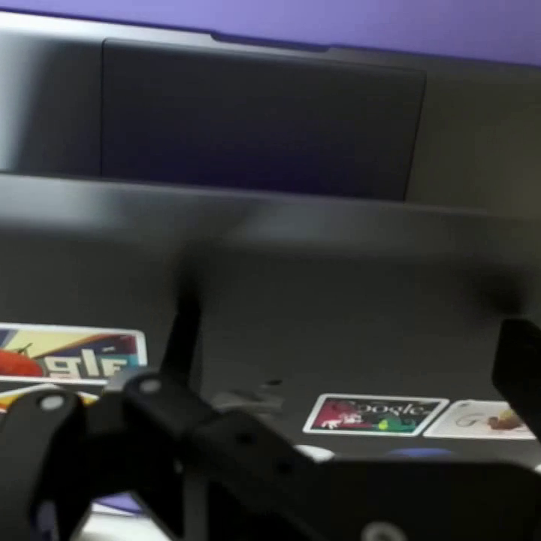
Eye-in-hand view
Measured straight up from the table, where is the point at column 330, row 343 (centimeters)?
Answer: 10.1 cm
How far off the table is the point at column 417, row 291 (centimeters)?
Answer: 11.5 cm
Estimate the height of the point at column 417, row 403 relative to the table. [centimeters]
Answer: 8.2 cm
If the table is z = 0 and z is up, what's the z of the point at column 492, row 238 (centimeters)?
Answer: 12.6 cm
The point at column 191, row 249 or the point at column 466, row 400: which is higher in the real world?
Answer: the point at column 191, row 249
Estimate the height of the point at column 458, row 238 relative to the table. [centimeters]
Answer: 12.6 cm
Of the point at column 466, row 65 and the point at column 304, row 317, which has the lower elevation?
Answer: the point at column 466, row 65
